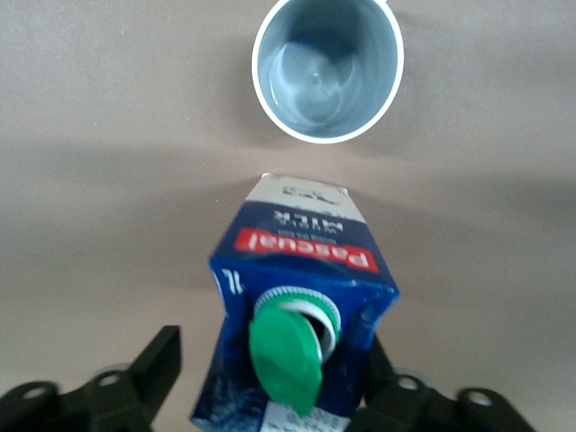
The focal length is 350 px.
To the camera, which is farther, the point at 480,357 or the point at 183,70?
the point at 480,357

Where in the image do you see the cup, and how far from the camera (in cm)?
[325, 67], 27.3 cm

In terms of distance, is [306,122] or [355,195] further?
[355,195]

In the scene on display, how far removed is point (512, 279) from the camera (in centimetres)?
32.7

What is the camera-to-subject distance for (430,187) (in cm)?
30.2

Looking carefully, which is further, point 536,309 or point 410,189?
point 536,309

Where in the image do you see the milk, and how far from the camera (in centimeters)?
(296,306), 11.3 centimeters

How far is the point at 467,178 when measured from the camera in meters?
0.30

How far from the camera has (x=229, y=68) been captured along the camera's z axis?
0.898 feet

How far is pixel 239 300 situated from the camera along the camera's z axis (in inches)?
4.71

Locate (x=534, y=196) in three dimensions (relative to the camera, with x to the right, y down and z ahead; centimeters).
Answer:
(21.3, -2.0, 30.3)

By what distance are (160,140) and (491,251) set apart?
0.31m

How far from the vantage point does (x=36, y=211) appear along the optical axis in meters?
0.31

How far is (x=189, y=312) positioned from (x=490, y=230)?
293 mm

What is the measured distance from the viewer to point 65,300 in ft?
1.11

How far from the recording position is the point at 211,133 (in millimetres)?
290

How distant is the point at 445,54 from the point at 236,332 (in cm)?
26.3

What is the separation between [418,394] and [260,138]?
231mm

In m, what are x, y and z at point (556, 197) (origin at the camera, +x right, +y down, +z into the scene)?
(0.233, -0.020, 0.303)
